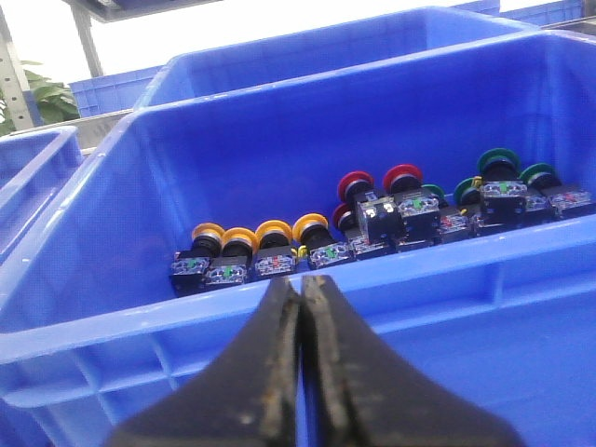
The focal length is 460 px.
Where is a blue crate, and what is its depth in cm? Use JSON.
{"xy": [209, 72], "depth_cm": 74.7}
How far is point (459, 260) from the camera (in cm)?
16.7
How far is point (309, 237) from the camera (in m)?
0.441
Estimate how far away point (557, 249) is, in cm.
16.7
